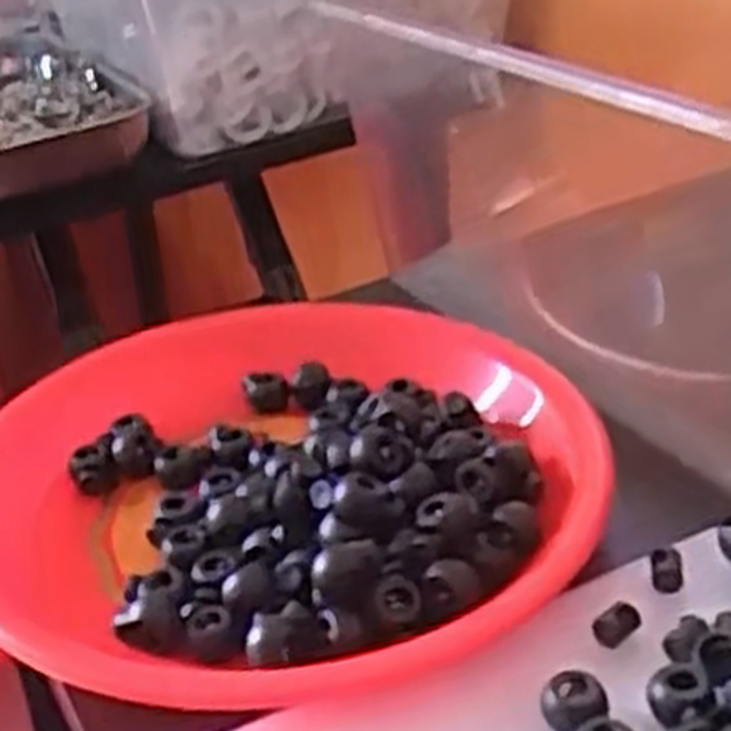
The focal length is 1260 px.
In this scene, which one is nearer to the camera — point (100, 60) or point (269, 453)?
point (269, 453)

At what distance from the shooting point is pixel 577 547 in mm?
397

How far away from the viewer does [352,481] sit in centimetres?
41.2

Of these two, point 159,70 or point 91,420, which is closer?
point 91,420

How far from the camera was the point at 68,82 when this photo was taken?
81.9cm

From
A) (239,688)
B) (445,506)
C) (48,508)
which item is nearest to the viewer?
(239,688)

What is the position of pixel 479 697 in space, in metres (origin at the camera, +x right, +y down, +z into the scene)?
(0.032, 0.093, 0.363)

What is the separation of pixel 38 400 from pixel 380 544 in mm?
172

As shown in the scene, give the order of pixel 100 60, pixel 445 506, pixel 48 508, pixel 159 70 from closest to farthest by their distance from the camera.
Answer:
1. pixel 445 506
2. pixel 48 508
3. pixel 159 70
4. pixel 100 60

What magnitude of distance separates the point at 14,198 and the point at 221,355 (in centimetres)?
27.9

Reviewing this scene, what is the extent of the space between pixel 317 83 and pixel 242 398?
371 millimetres

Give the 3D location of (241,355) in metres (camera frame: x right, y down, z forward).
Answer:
(-0.052, -0.004, 0.525)

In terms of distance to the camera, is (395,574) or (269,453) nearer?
(395,574)

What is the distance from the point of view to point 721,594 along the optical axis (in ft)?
1.301

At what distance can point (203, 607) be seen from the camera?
1.322ft

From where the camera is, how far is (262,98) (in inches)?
31.35

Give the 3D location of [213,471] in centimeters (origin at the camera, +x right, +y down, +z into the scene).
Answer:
(-5.7, 3.9, 46.9)

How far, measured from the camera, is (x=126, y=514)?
0.470 meters

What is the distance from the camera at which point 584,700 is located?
0.350 m

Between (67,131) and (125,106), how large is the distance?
0.131 ft

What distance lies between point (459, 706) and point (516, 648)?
0.026 metres

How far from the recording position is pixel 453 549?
39.7 cm

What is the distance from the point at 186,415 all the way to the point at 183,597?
122 millimetres
